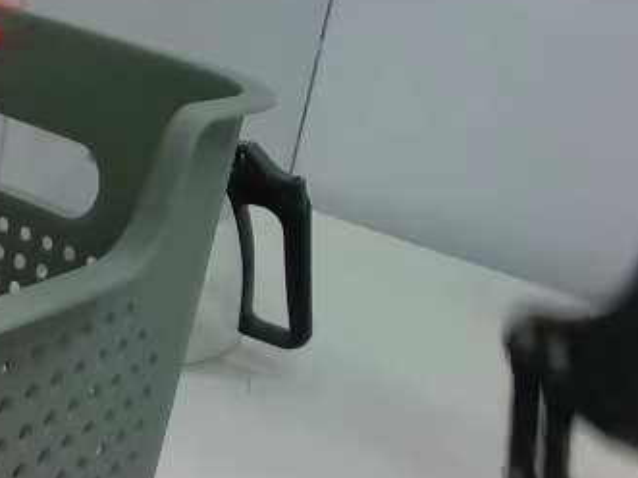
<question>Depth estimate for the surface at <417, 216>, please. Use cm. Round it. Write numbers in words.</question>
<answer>ninety-six centimetres</answer>
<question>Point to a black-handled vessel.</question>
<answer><268, 249></answer>
